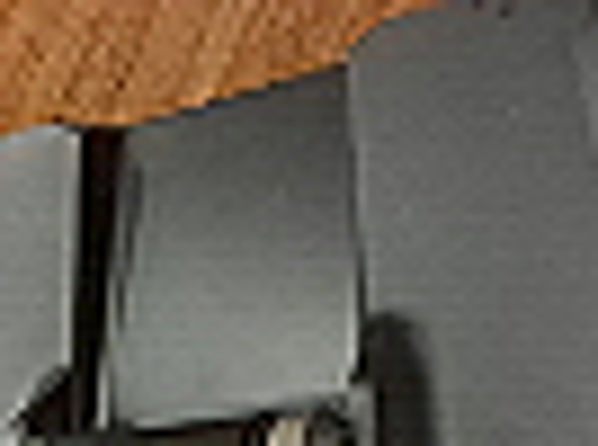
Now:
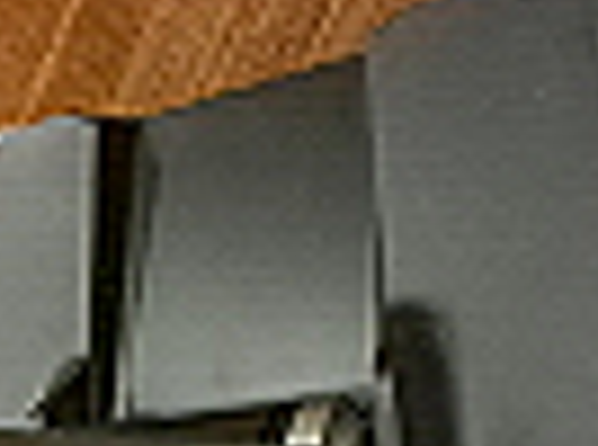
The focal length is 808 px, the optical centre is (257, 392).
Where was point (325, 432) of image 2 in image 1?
[306, 440]
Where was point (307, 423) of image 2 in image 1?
[288, 432]
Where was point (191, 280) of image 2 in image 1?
[174, 290]
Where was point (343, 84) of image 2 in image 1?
[326, 94]
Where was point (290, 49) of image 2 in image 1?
[271, 57]
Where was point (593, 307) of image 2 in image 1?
[569, 320]
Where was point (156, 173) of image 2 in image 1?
[140, 182]
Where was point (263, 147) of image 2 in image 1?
[245, 157]
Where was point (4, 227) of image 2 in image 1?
out of view
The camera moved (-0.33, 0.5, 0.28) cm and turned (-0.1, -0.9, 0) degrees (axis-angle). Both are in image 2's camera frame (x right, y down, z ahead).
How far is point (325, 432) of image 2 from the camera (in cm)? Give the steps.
Match in image 1: (306, 440)
Lens distortion: small
With the camera's turn undone = (306, 440) rotated by (0.1, 0.9, 0) degrees = (319, 439)
Parallax in y = 439 − 432 = 7 px, too small to triangulate
Estimated depth ≈ 37.4 cm
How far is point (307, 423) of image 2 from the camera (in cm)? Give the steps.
Match in image 1: (288, 432)
Lens distortion: small
With the camera's turn undone = (288, 432) rotated by (0.1, 0.9, 0) degrees = (301, 431)
Parallax in y = 431 − 423 = 8 px, too small to triangulate
Estimated depth ≈ 38.2 cm
